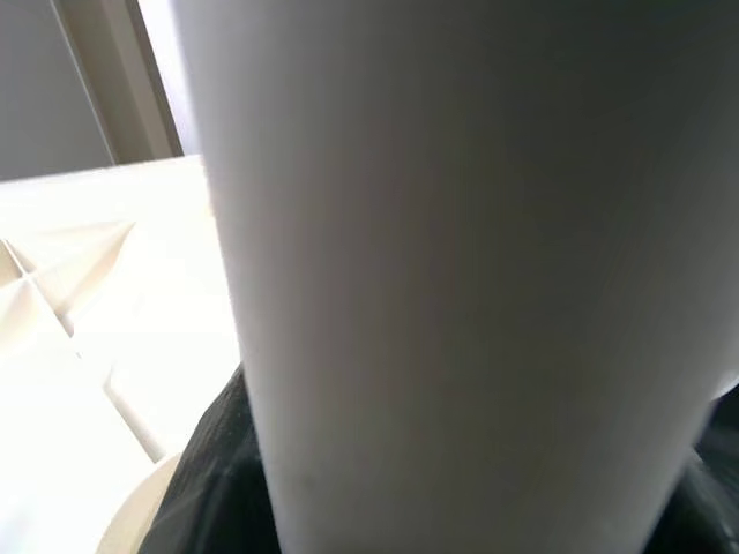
Distance of pixel (698, 334) from the lens (centimeters)? Leave out the unit. Answer: 5.3
What depth does the camera see pixel (691, 247) at (centimeters)? Leave out the unit. Answer: 4.6
Range to pixel (307, 37) (centimeters)? Leave out the unit. Answer: 4.0
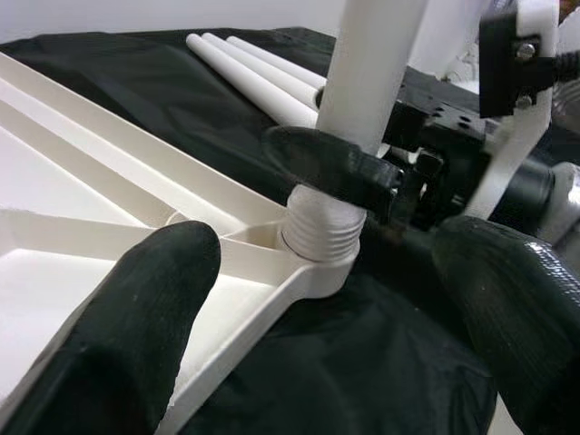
Distance of pixel (504, 234) from the lens (centimeters)? Leave out the unit. Answer: 7.6
What depth does the camera see pixel (543, 12) at (centimeters)? Leave out the unit. Answer: 12.5
Range to pixel (281, 350) (centimeters)? Leave out the unit. Answer: 18.7
